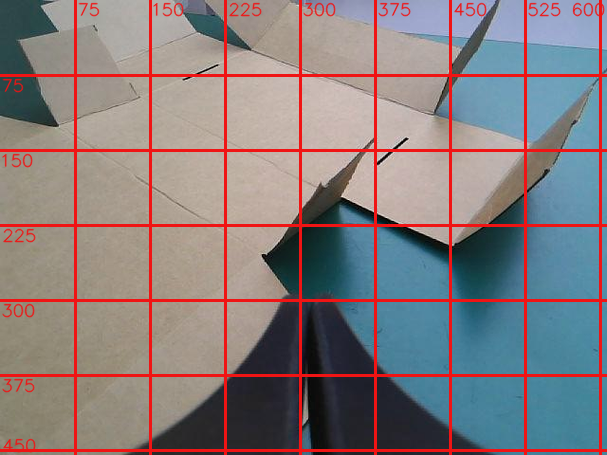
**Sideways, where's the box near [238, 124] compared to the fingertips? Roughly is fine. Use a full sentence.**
Laterally, the box near [238, 124] lies away from the gripper tips by 7 centimeters left.

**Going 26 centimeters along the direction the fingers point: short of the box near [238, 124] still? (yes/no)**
Yes.

